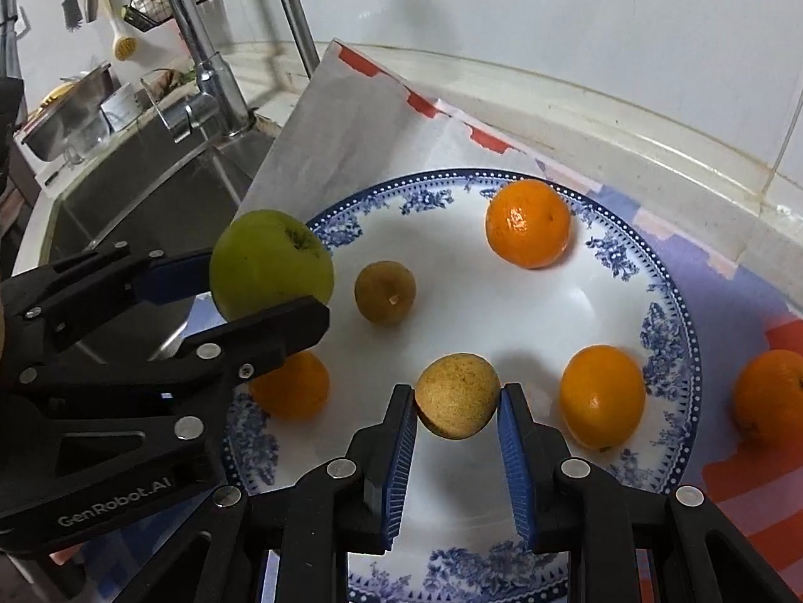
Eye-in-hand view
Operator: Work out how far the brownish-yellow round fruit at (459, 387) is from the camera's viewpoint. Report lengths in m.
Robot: 0.107 m
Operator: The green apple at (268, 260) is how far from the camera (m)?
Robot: 0.123 m
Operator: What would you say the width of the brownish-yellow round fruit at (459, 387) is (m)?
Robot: 0.025 m
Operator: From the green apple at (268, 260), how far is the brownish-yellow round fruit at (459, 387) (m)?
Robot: 0.078 m
